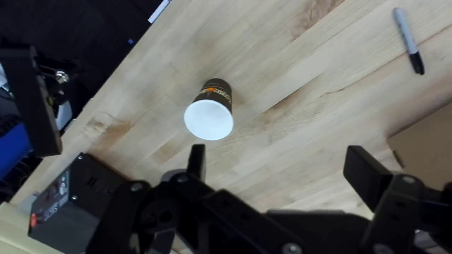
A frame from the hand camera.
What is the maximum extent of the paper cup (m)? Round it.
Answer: 0.11 meters
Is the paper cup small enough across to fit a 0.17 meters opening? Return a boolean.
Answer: True
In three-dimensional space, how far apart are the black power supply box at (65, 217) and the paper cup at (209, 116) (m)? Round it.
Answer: 0.48 meters
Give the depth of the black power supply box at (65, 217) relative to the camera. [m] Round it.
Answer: 0.64 meters
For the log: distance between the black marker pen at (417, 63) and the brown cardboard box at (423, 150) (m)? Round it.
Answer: 0.16 meters
